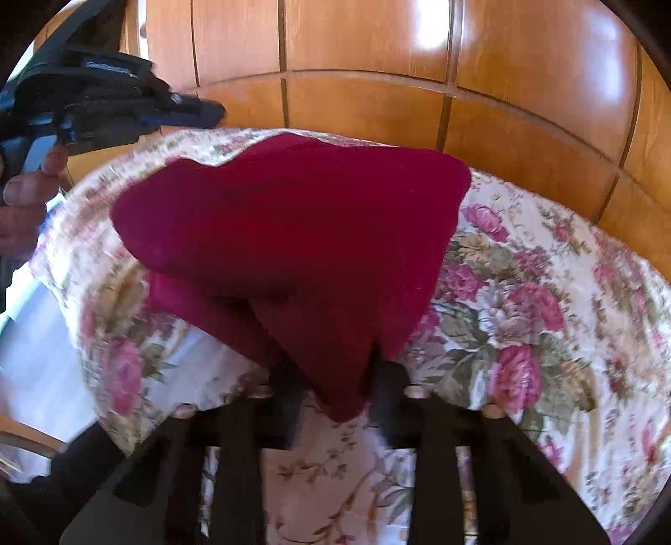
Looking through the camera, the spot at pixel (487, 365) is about 5.3 in away.
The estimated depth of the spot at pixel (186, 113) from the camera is 4.2 in.
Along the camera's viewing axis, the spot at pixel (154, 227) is 3.8 in out.
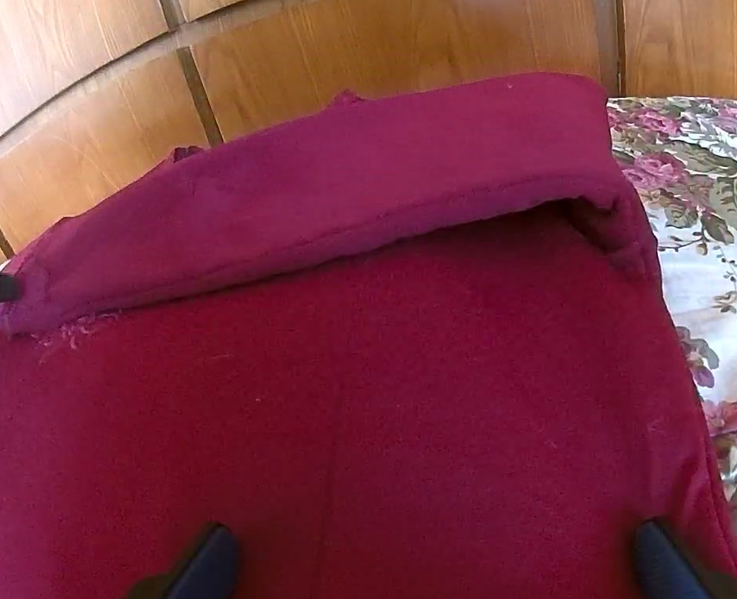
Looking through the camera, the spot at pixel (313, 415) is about 5.3 in away.
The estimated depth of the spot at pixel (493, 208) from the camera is 6.3 in.
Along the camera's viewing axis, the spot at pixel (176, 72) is 16.5 in out.
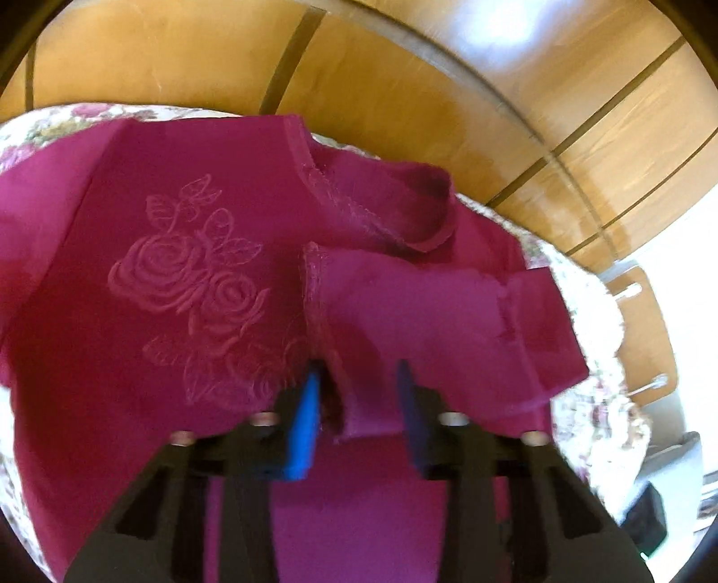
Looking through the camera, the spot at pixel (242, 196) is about 5.5 in away.
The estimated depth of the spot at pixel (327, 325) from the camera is 5.0 in.
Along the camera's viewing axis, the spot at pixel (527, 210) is 17.5 in out.
